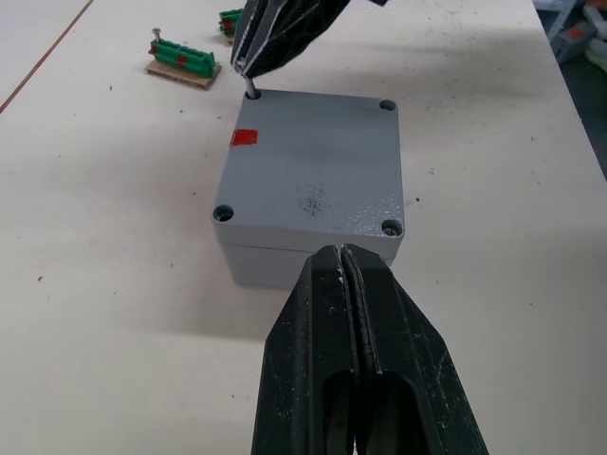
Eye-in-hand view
### Identify whichever of the surface at (469, 118) and the surface at (159, 408) lies farther from the camera.
That would be the surface at (469, 118).

### Identify whichever of the box at (308, 175) and the surface at (523, 175) lies farther from the camera.
That would be the surface at (523, 175).

### Identify whichever of the surface at (62, 233) and the surface at (278, 361) lies farther from the camera.
That would be the surface at (62, 233).

### Identify whichever of the surface at (174, 242) and the surface at (360, 372) lies farther from the camera.
That would be the surface at (174, 242).

### What depth would a depth sensor at the camera report for the small screw at (250, 89)? I need it in mm.
Somewhere near 168 mm.

